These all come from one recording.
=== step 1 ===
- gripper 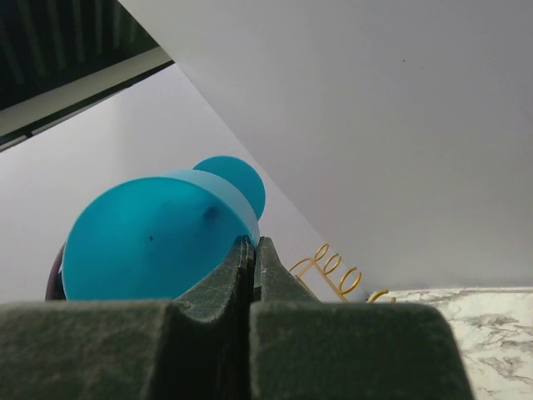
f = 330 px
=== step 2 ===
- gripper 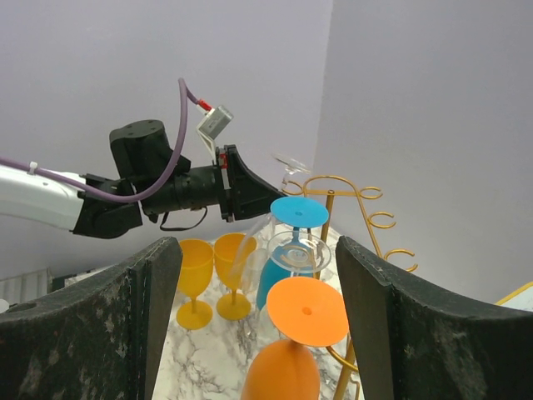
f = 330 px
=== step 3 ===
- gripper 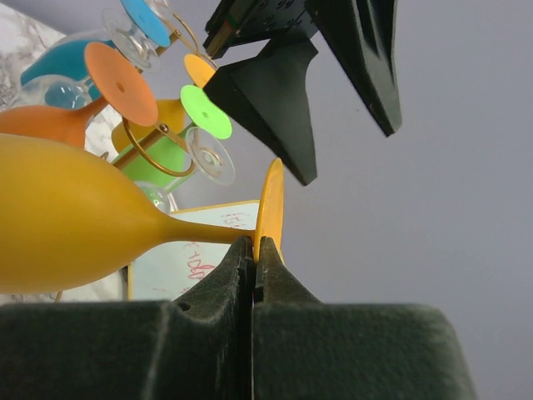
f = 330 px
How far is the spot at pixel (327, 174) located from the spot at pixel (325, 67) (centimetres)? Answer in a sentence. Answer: The spot at pixel (327, 174) and the spot at pixel (325, 67) are 22.1 cm apart.
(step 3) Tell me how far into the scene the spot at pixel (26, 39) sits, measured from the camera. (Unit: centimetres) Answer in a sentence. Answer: The picture puts the spot at pixel (26, 39) at a depth of 66.7 cm.
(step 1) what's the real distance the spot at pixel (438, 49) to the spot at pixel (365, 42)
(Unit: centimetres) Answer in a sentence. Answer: Between the spot at pixel (438, 49) and the spot at pixel (365, 42), the distance is 11.7 cm.
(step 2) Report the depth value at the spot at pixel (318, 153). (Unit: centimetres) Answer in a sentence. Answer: The camera is separated from the spot at pixel (318, 153) by 99.2 cm.
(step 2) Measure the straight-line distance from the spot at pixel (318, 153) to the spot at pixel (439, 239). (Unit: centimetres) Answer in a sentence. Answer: The real-world distance between the spot at pixel (318, 153) and the spot at pixel (439, 239) is approximately 43.6 cm.
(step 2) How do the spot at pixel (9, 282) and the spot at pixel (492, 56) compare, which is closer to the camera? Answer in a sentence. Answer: Of the spot at pixel (9, 282) and the spot at pixel (492, 56), the camera is closer to the spot at pixel (492, 56).
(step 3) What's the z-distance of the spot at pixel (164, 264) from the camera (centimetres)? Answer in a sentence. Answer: The z-distance from the camera to the spot at pixel (164, 264) is 59.5 cm.
